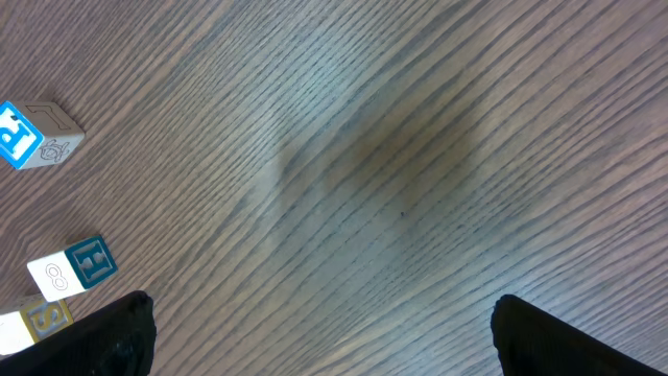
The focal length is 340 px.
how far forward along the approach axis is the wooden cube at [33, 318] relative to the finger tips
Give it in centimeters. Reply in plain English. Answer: Measured along the approach axis, the fingertips are short of the wooden cube at [33, 318] by 10.5 centimeters.
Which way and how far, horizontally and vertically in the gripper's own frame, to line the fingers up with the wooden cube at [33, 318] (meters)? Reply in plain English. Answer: The alignment correction needed for the wooden cube at [33, 318] in the gripper's frame is 0.212 meters left and 0.113 meters down.
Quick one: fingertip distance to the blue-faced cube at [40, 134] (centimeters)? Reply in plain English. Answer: From the end effector fingertips to the blue-faced cube at [40, 134] it is 21.7 centimeters.
